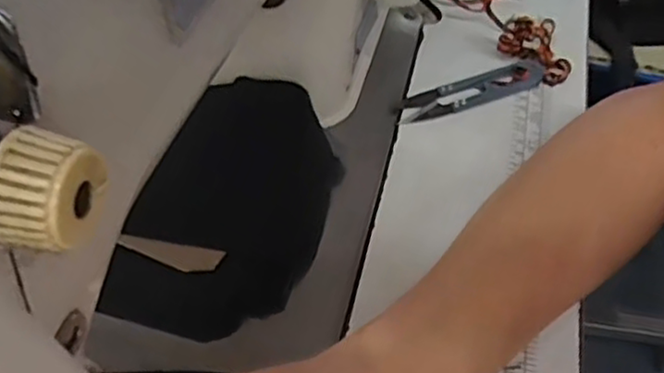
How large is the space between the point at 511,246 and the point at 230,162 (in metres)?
0.147

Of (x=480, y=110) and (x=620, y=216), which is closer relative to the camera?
(x=620, y=216)

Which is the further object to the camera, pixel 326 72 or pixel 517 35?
pixel 517 35

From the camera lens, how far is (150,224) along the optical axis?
31.3 cm

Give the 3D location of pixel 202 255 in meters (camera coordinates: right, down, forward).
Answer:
(-0.057, 0.031, 0.308)

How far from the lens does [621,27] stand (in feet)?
1.981

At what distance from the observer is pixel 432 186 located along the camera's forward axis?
37.6 centimetres

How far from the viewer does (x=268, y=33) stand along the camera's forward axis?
0.352 meters

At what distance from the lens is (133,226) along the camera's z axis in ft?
1.021

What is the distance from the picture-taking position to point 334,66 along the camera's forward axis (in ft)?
1.257

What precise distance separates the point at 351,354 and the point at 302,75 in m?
0.175

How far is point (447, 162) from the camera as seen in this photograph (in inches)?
15.17

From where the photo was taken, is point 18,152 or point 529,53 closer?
point 18,152

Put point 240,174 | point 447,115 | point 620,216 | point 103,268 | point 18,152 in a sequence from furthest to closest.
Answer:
point 447,115, point 240,174, point 620,216, point 103,268, point 18,152

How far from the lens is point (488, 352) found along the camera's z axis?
0.259 metres

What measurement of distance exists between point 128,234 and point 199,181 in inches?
1.77

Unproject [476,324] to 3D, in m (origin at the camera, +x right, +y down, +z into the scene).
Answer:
(0.057, 0.054, 0.260)

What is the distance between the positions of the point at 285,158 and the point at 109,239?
0.214m

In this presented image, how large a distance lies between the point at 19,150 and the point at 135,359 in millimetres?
233

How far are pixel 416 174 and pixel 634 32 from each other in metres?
0.342

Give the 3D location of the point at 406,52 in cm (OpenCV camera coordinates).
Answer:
(5.1, -8.9, 47.0)

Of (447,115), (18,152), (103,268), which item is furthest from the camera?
(447,115)

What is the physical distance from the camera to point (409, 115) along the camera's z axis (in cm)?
40.7
